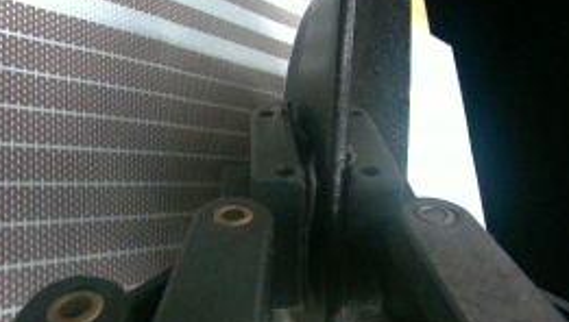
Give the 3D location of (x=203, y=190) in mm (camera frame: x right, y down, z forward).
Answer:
(-36, 13, 208)

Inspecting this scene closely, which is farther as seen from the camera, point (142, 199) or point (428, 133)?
point (428, 133)

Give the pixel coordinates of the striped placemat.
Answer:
[18,83]

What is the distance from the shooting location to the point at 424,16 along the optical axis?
1.701 feet

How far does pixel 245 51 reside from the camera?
249 millimetres

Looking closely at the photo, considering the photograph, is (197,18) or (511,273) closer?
(511,273)

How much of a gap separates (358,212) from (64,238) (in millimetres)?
114

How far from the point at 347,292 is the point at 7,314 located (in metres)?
0.111

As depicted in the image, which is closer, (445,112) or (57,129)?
(57,129)

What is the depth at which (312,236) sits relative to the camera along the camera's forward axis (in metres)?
0.085

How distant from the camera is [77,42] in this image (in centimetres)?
17.0

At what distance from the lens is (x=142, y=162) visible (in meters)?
0.185

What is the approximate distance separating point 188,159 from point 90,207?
5.0 centimetres

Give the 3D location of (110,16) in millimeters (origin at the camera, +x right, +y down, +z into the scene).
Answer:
(-70, -58, 184)

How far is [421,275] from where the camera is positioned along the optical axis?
6.5cm

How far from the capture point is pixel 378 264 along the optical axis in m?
0.082

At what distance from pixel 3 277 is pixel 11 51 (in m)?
0.072

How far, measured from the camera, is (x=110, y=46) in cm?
18.1
